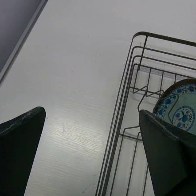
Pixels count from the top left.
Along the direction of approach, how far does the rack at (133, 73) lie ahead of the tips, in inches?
9.0 inches
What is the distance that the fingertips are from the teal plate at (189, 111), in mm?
237 millimeters
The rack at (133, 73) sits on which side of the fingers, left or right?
right
